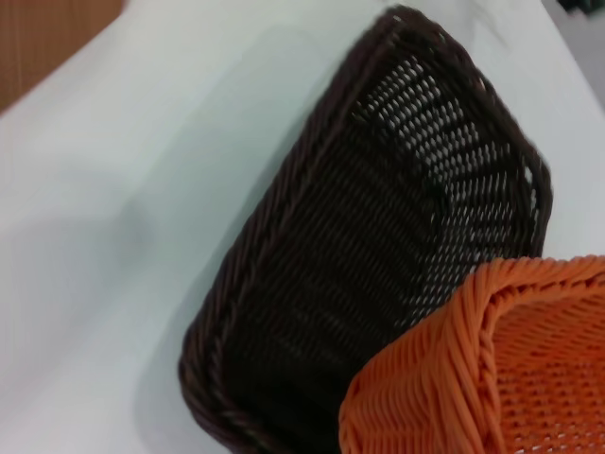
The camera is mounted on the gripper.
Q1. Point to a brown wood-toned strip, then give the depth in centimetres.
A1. column 47, row 39, 30.5 cm

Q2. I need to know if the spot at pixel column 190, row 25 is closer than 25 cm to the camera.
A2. no

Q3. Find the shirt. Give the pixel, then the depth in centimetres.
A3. not in view

